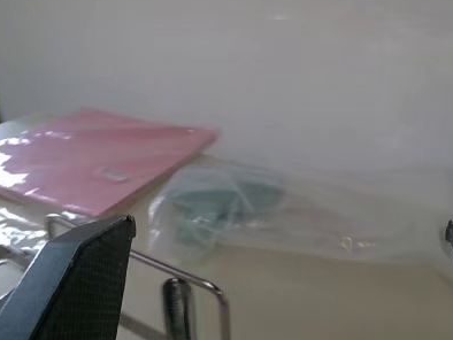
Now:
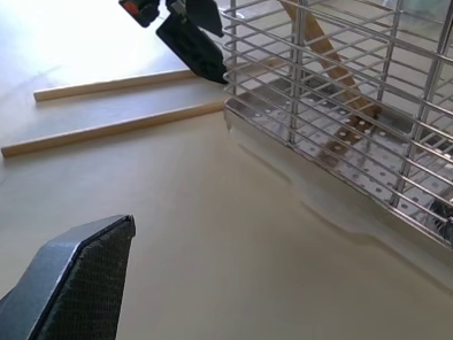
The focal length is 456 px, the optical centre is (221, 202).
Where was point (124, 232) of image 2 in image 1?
on the gripper
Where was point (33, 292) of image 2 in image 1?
on the gripper
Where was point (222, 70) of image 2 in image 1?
out of view
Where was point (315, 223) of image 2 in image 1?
out of view
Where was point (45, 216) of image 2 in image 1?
out of view
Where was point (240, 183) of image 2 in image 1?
out of view
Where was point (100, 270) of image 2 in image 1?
on the gripper
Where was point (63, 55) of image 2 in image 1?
out of view
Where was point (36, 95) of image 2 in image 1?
out of view
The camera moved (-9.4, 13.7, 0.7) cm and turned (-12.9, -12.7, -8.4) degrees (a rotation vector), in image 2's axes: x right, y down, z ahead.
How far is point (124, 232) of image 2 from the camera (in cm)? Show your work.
In image 1: it moves with the camera, so can't triangulate
Depth ~ 9.7 cm
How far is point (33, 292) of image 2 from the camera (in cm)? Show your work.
In image 1: it moves with the camera, so can't triangulate
Depth ~ 6.7 cm
